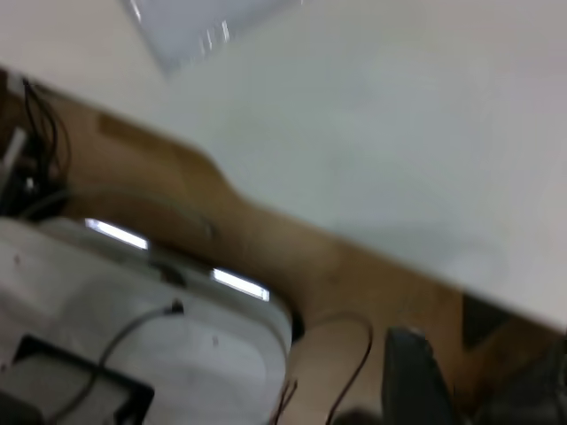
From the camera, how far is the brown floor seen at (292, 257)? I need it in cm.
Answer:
Estimated at 109.0 cm.
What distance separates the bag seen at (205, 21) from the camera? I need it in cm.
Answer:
46.4 cm from the camera.
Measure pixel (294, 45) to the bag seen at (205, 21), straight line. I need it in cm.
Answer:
approx 7.9 cm
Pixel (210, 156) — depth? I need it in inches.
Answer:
Approximately 18.4 in.
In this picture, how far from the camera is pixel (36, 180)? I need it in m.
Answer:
Looks like 1.137 m.
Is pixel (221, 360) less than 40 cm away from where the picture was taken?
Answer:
no
